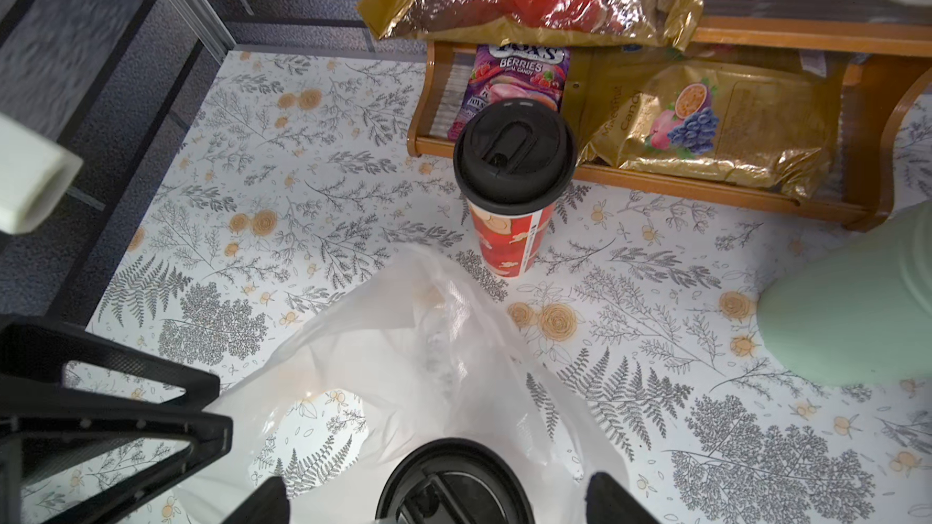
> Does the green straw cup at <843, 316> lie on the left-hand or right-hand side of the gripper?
Right
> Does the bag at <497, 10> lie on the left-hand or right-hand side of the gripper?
Right
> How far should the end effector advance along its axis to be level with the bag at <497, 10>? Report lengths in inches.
Roughly 10.9 inches
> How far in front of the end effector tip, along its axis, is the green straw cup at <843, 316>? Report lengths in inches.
Roughly 6.8 inches
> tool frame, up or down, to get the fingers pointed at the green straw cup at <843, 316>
Down
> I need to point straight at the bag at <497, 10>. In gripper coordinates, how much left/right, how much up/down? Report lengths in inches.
Right 1.8 inches / up 5.9 inches
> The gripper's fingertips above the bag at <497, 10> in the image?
No
